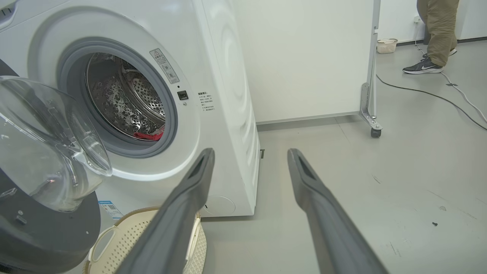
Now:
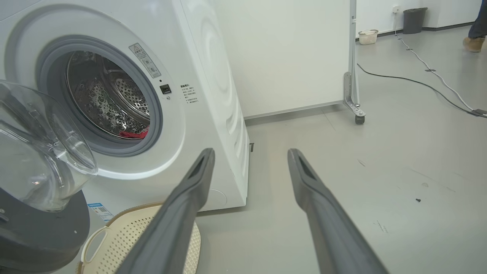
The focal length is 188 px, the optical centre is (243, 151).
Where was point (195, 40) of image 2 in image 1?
[215, 48]
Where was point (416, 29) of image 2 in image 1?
[437, 41]
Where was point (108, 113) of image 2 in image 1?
[123, 112]
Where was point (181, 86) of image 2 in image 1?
[198, 94]
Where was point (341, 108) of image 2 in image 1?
[356, 119]
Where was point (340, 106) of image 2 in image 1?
[355, 117]
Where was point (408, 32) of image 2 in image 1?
[428, 43]
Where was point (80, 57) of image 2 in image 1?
[100, 57]
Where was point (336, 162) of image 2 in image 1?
[349, 176]
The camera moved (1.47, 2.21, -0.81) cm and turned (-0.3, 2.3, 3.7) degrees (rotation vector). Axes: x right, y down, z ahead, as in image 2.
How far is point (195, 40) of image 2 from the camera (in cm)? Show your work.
In image 1: (215, 48)
Lens distortion: small
With the camera's turn undone = (215, 48) rotated by (0.3, -2.3, -3.7) degrees = (200, 48)
Parallax in y = 48 − 40 = 8 px, too small to triangulate
Depth by eye ≈ 41.1 cm
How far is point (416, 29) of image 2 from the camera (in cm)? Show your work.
In image 1: (437, 41)
Lens distortion: too large to triangulate
Depth by eye ≈ 212.5 cm
